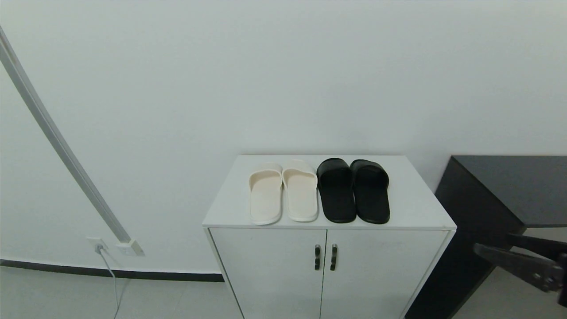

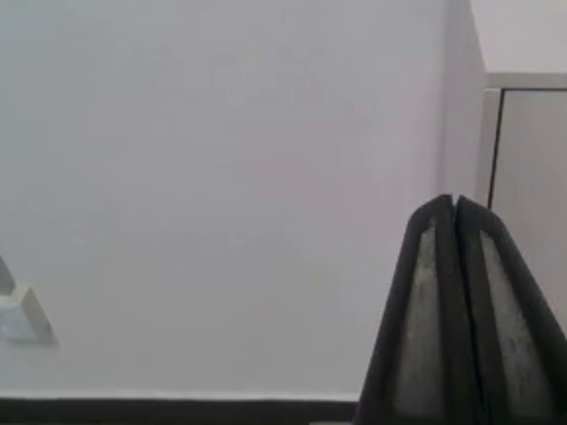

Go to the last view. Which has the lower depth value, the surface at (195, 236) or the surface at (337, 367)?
the surface at (195, 236)
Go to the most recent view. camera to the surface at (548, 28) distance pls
346 mm
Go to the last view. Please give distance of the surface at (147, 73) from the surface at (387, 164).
245 mm
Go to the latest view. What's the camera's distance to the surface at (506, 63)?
312 mm
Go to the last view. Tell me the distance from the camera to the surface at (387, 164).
659 mm
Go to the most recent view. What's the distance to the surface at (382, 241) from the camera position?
719 mm
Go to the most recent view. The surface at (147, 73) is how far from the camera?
639 mm
